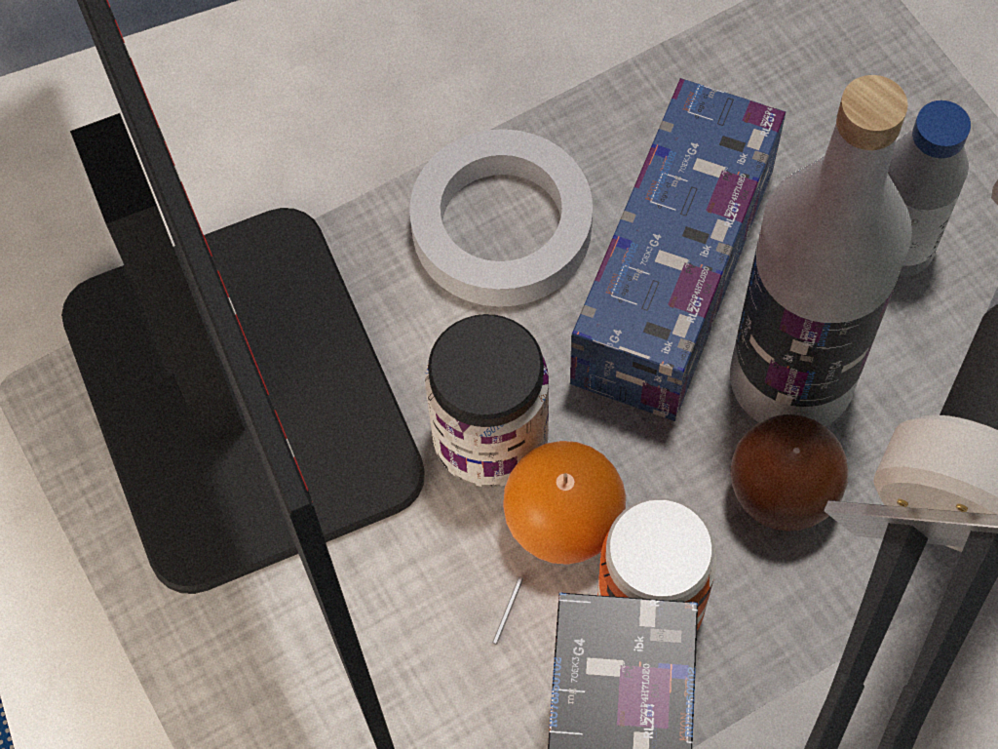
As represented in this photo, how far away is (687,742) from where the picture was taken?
83.8cm

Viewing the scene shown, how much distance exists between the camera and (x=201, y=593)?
1049mm

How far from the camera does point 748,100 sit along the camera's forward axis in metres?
1.096

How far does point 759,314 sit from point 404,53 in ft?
1.149

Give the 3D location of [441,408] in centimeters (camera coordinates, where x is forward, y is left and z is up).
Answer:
(100.0, 3.2, -1.9)

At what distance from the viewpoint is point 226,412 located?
1.049 meters

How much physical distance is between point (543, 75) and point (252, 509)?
1.156 ft

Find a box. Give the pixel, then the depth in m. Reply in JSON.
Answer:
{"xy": [675, 249], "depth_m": 1.055}

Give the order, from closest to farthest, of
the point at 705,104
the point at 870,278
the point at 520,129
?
the point at 870,278
the point at 705,104
the point at 520,129

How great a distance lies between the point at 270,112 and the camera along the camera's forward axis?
1185mm

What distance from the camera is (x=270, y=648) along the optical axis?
103.5 cm

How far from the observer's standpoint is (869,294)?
92.2 cm

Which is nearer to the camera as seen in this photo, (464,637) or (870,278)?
(870,278)

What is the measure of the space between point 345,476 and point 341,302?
11.5cm

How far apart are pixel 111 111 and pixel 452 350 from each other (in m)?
0.339

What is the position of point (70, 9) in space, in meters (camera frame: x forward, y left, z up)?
(1.352, 0.321, 0.273)

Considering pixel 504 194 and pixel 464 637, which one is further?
pixel 504 194

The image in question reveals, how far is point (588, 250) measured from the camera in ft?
3.730
